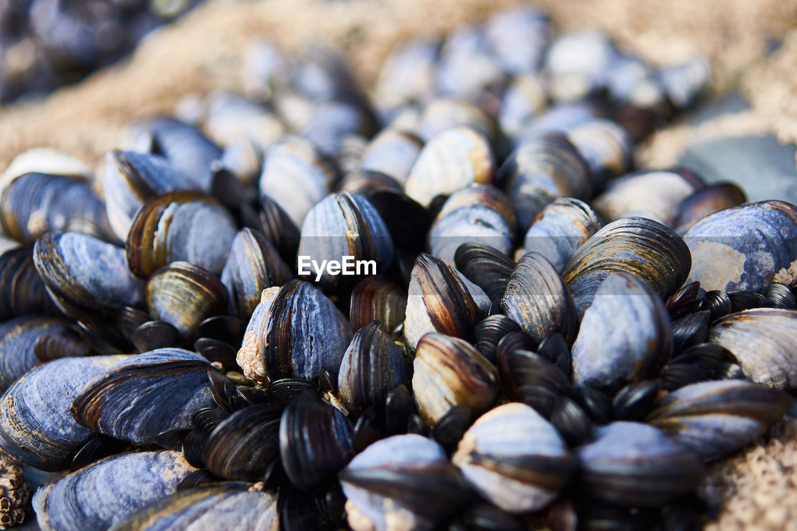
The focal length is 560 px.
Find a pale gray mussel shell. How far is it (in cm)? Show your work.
Position in the image: (146, 394)
Edges: (74, 417), (207, 375)
Size in the image = sqrt((207 - 74)**2 + (417 - 375)**2) = 139 px
Real size ~ 3.5 cm
Distance from the camera = focal length * real size / size in the image = 560 * 3.5 / 139 = 14.1 cm
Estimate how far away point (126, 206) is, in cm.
18.5
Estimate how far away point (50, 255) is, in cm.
16.8
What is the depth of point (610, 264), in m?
0.14
